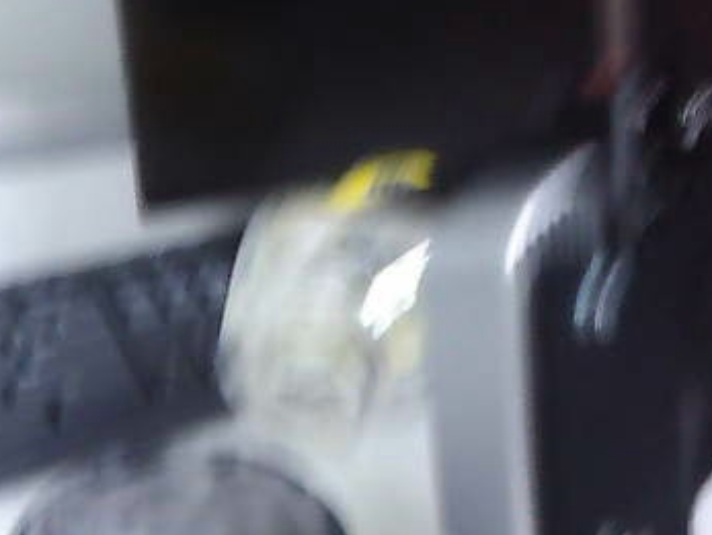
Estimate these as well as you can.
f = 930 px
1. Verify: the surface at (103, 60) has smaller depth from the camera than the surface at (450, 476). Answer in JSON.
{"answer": false}
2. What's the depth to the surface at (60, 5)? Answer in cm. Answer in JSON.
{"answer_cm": 42.3}
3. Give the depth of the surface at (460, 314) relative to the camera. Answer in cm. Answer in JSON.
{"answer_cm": 15.3}
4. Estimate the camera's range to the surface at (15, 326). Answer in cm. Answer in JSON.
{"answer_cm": 40.8}
